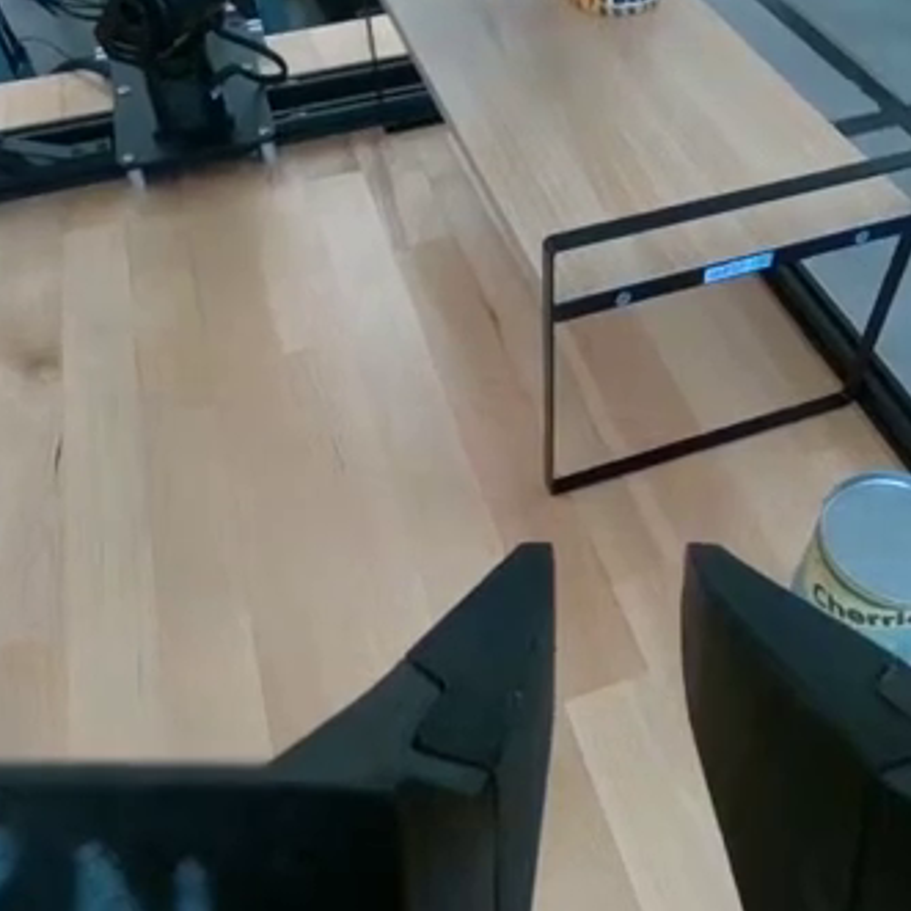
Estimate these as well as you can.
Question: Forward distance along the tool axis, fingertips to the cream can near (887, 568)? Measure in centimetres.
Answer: Approximately 23.7 cm.

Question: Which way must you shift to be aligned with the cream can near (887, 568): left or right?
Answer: Going by the photo, right.

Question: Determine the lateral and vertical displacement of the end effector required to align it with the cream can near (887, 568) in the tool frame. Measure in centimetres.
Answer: It's 14.3 cm to the right and 12.9 cm down in the gripper's frame.

